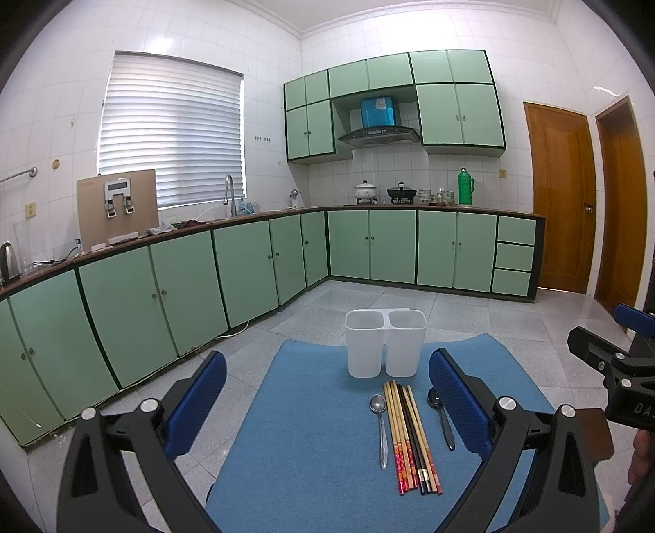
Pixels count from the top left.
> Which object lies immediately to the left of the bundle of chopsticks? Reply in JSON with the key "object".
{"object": "spoon"}
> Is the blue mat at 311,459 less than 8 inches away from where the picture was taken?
no
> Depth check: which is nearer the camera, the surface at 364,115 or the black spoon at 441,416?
the black spoon at 441,416
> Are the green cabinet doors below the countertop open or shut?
The green cabinet doors below the countertop are shut.
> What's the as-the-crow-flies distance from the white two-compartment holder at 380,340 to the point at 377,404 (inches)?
~4.6 inches
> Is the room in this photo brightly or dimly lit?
Brightly lit
